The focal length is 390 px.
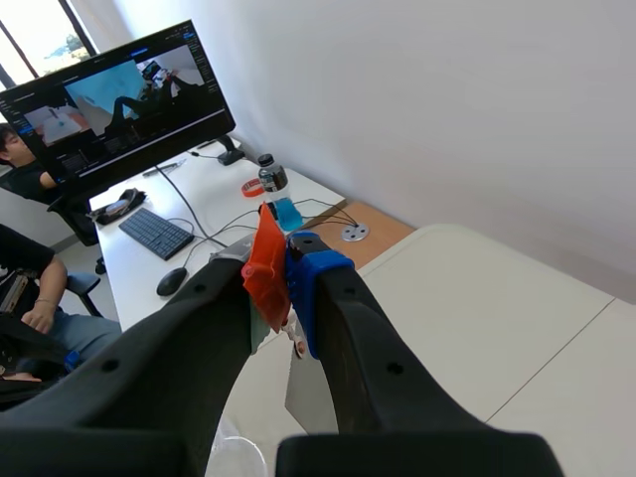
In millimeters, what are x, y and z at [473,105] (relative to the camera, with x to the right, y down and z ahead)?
(250, -217, 645)

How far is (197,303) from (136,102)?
1339mm

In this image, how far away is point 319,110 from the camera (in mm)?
1059

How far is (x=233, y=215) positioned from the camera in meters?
1.247

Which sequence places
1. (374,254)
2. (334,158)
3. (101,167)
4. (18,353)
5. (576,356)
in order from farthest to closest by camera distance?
1. (101,167)
2. (334,158)
3. (374,254)
4. (576,356)
5. (18,353)

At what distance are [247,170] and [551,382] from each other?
4.170 feet

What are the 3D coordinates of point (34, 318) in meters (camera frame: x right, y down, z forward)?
(-0.892, 0.255, 1.180)

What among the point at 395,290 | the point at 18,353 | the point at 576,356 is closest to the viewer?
the point at 18,353

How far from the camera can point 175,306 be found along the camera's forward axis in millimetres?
82

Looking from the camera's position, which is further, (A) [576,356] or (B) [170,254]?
(B) [170,254]

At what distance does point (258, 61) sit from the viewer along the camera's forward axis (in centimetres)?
120.1

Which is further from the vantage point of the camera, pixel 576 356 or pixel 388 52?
pixel 388 52

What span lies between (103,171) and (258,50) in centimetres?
63.1

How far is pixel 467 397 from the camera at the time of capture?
16.09 inches

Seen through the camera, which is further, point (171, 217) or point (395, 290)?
point (171, 217)

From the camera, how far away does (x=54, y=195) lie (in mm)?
2222

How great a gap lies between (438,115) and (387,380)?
73.0 centimetres

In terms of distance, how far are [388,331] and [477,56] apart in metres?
0.636

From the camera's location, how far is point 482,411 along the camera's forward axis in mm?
393

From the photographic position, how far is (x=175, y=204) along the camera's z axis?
56.02 inches

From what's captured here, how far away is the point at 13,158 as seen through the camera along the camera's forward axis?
2.237 m

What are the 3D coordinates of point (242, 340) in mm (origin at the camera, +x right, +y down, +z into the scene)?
(-22, 28, 106)

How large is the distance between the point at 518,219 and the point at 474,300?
0.270m
